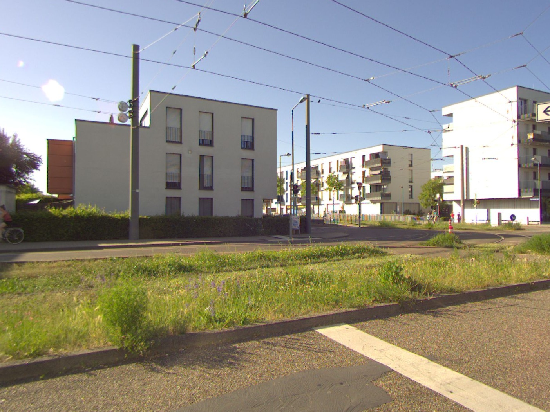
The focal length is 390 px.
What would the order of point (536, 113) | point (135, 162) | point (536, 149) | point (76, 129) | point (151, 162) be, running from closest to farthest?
point (536, 113), point (135, 162), point (76, 129), point (151, 162), point (536, 149)

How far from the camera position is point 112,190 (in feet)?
77.1

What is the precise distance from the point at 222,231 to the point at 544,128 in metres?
48.3

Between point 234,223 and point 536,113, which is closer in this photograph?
point 536,113

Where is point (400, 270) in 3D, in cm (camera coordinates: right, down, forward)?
(239, 119, 737)

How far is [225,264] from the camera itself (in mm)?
9383

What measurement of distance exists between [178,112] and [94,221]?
963 cm

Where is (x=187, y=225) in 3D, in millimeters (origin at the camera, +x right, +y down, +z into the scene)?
(-4976, 1066, 21971)

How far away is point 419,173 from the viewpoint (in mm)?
74363

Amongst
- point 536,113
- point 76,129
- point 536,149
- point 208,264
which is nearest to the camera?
point 208,264

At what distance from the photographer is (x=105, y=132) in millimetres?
23320

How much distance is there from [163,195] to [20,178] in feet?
31.1

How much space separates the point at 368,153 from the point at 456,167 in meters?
20.5

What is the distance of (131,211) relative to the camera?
20089mm

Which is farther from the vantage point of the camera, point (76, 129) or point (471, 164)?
point (471, 164)

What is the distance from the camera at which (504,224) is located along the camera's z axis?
3244 cm

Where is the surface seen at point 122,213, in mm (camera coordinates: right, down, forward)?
(-8014, 390, 20235)

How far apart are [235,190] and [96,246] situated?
13.6m

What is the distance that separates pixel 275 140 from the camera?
29.5m

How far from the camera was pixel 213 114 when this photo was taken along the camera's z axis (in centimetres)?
2693

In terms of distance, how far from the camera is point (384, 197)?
70348 mm

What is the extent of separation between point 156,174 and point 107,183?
300cm
